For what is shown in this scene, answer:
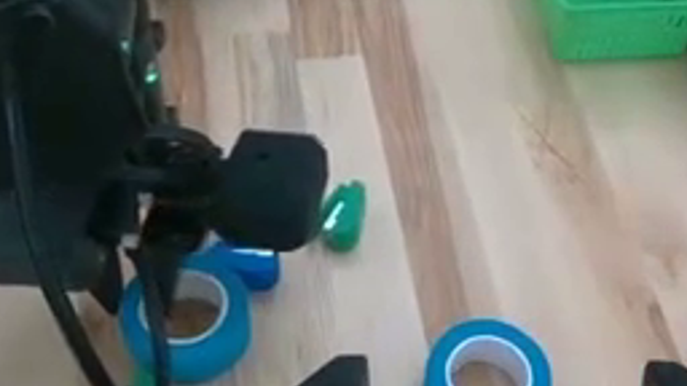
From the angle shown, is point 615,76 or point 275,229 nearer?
point 275,229

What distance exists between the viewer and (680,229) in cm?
49.6

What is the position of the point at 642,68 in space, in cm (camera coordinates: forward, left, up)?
(58.1, -20.4, 8.5)

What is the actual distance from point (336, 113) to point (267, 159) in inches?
7.11

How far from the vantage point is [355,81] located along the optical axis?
0.568 meters

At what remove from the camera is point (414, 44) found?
591 mm

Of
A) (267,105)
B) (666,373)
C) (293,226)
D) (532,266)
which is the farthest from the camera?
(267,105)

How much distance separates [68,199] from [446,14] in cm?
36.7

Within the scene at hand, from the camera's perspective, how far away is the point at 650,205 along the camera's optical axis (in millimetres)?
506

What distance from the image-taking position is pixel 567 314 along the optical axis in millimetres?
460

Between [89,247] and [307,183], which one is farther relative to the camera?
[307,183]

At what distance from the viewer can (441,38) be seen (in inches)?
23.44

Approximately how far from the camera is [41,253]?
294 millimetres

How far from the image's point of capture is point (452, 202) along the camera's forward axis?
1.664 feet

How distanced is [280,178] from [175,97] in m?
0.211

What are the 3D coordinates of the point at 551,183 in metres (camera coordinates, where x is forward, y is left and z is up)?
(0.516, -0.126, 0.006)

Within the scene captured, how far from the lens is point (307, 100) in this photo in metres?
0.557

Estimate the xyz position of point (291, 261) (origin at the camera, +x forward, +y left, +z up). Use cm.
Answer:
(48.1, 2.8, -3.8)

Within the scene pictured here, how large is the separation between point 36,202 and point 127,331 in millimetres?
152

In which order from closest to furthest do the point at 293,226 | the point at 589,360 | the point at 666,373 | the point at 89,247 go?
the point at 666,373, the point at 89,247, the point at 293,226, the point at 589,360

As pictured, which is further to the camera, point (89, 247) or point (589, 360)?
point (589, 360)

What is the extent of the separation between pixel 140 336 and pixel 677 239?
0.301 metres

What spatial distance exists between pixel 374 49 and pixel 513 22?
102 millimetres
